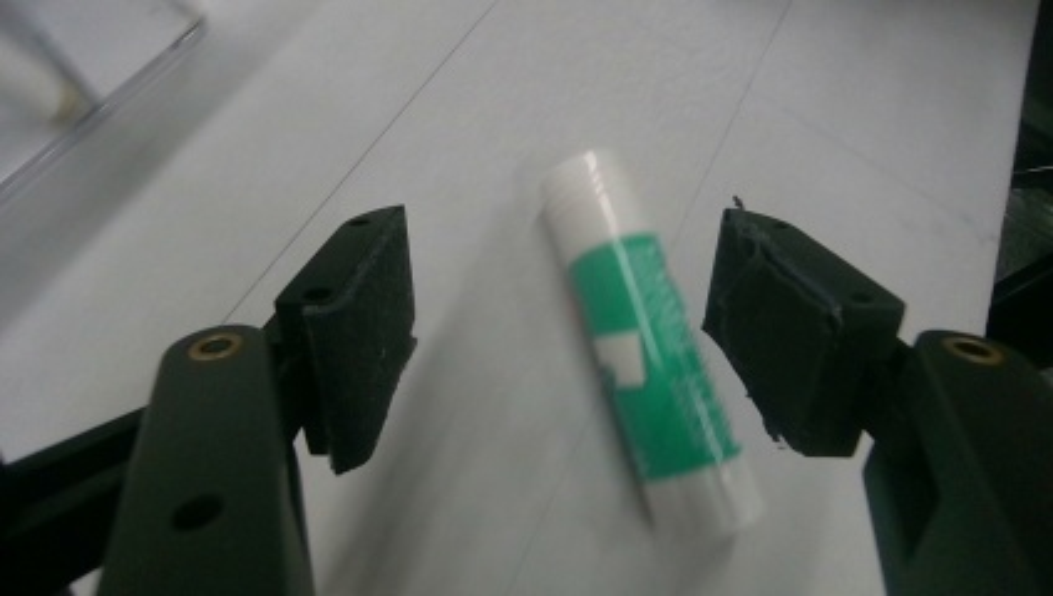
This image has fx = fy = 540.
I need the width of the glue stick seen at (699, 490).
2.2 cm or so.
